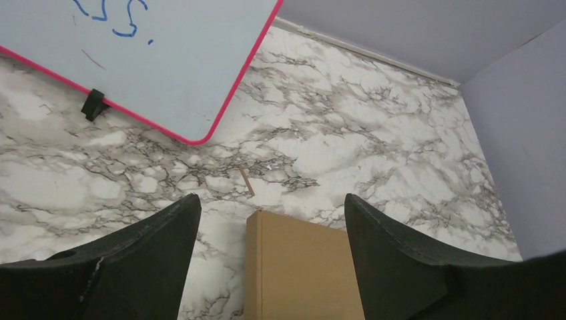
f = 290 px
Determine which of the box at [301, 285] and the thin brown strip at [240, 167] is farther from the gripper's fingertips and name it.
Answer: The thin brown strip
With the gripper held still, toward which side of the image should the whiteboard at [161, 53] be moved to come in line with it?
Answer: Right
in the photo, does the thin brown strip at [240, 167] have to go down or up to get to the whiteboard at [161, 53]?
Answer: Up
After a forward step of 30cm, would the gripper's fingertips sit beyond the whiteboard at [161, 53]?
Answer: Yep
